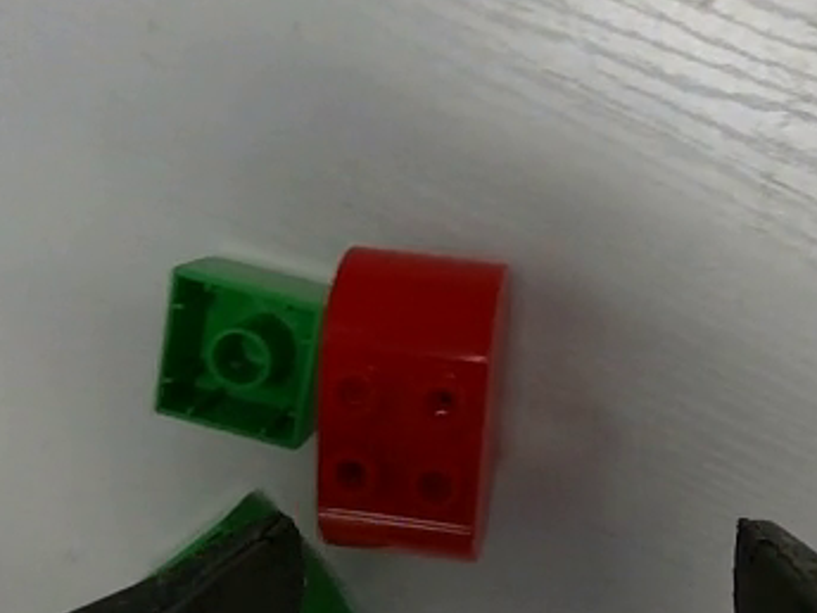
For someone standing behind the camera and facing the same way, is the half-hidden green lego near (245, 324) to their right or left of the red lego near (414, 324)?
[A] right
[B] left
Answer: B
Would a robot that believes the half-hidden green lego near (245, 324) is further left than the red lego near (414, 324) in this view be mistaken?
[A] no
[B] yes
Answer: A
